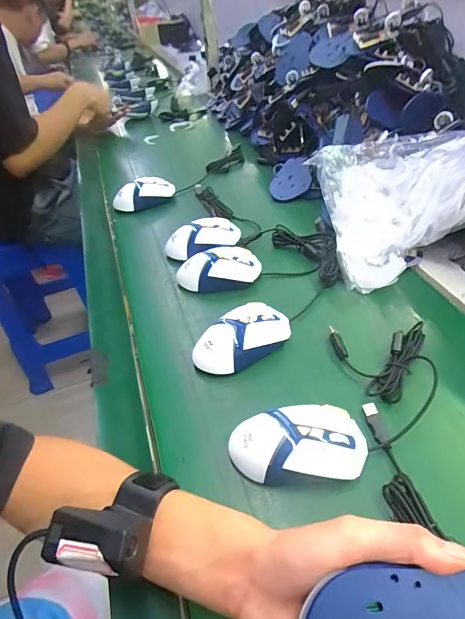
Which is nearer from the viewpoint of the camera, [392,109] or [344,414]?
[344,414]

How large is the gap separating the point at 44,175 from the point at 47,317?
933 millimetres

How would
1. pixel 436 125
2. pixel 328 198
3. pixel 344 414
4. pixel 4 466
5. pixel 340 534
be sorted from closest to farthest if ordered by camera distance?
pixel 340 534 < pixel 4 466 < pixel 344 414 < pixel 328 198 < pixel 436 125

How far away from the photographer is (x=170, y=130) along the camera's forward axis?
3.877 feet

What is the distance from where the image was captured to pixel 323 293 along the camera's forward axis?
533 millimetres

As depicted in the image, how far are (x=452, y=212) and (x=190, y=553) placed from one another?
20.32 inches

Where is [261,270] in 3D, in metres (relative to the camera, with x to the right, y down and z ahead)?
(0.043, -0.058, 0.562)

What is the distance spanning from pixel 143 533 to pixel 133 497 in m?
0.05

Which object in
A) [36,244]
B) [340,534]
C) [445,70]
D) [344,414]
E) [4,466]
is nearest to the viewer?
[340,534]

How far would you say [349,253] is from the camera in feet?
1.81

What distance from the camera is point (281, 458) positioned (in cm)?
32.4

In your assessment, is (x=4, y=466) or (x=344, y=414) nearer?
(x=4, y=466)

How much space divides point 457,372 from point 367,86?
1.861ft

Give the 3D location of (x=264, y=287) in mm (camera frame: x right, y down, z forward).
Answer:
(46, -32, 546)

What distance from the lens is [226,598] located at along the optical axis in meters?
0.23

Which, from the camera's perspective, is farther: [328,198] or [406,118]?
[406,118]

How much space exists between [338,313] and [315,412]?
18.6 cm

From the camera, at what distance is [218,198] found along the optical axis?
752 mm

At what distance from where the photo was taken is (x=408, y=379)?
393 mm

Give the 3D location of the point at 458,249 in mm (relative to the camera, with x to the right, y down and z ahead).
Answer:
(331, -89, 552)

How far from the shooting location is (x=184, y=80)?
5.028 ft

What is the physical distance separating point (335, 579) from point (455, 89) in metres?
0.89

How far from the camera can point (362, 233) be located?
22.86 inches
